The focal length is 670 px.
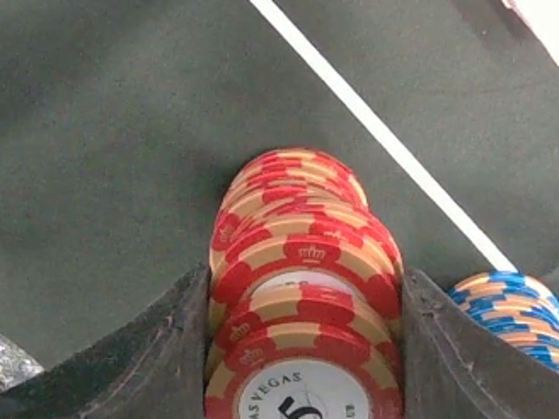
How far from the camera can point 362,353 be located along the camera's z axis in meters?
0.122

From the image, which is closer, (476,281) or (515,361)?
(515,361)

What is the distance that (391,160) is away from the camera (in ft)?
0.590

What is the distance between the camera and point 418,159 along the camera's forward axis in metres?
0.179

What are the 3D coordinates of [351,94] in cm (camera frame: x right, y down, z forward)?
(1.9, -3.0, 17.3)

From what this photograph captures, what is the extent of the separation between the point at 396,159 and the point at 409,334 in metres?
0.066

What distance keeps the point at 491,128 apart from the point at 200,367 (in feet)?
0.326

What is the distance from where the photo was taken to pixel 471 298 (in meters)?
0.185

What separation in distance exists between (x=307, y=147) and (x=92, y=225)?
0.067 meters

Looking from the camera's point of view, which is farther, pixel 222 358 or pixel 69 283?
pixel 69 283

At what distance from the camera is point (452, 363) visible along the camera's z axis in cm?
9.2

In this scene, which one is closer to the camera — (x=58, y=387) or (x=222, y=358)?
(x=58, y=387)

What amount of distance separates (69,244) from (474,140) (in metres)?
0.119

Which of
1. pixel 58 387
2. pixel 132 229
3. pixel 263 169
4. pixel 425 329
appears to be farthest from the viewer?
pixel 132 229

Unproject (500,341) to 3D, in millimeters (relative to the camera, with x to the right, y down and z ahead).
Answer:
(33, 20, 99)

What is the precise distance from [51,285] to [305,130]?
9.1cm

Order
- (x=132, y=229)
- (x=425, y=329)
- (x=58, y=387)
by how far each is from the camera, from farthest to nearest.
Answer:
1. (x=132, y=229)
2. (x=425, y=329)
3. (x=58, y=387)

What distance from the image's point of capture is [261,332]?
4.85 inches

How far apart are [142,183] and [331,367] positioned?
8.8 cm

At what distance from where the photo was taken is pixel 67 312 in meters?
0.209

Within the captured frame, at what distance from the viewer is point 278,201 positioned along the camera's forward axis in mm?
152

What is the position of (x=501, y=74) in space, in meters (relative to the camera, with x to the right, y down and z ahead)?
(0.057, -0.035, 0.168)

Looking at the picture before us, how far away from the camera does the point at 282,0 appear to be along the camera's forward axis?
16.4 centimetres
